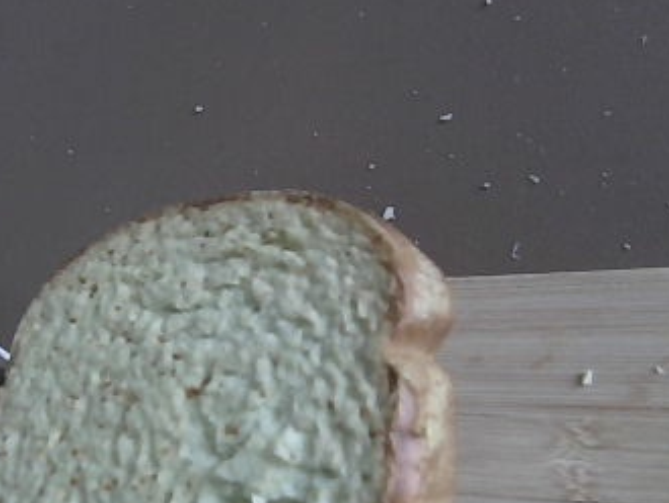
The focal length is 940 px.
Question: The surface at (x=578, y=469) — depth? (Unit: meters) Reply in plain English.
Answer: The distance from the camera to the surface at (x=578, y=469) comes out to 0.252 m.

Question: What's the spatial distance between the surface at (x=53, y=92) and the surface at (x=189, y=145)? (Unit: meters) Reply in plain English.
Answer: The real-world distance between the surface at (x=53, y=92) and the surface at (x=189, y=145) is approximately 0.075 m.

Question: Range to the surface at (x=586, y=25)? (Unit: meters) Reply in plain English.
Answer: The distance between the lens and the surface at (x=586, y=25) is 0.306 m.

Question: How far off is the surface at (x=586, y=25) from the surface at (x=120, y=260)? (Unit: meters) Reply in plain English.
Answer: The distance of the surface at (x=120, y=260) from the surface at (x=586, y=25) is about 0.191 m.

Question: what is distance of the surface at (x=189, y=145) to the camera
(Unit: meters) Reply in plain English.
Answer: Seen from the camera, the surface at (x=189, y=145) lies at a depth of 0.355 m.

